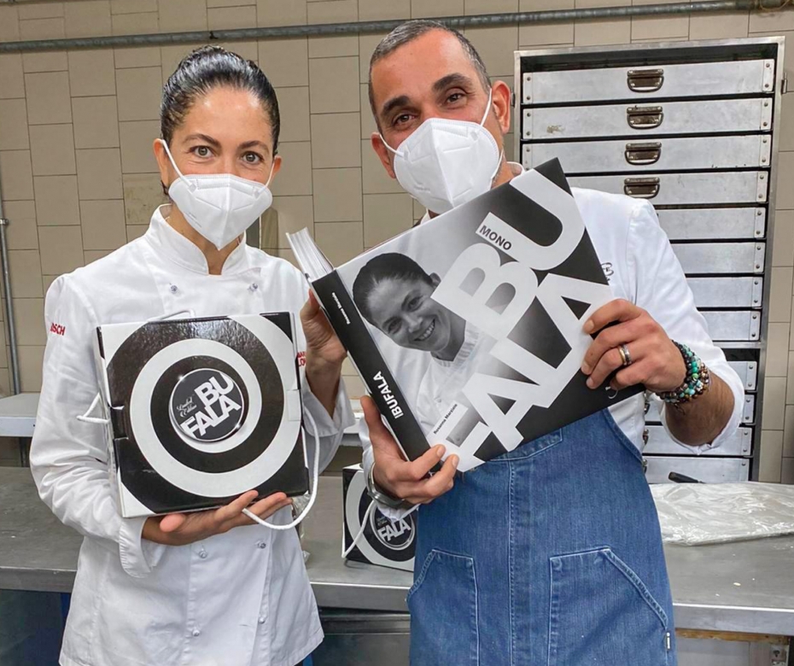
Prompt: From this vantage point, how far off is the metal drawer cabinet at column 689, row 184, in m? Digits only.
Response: 2.453

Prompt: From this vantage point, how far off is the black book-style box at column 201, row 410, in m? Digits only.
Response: 1.188

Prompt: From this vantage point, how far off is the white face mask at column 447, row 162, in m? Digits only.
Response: 1.172

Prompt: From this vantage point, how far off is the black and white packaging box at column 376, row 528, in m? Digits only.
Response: 1.542

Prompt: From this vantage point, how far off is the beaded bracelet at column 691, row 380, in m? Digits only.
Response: 1.065

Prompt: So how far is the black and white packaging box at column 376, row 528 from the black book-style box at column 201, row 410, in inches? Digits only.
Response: 18.5

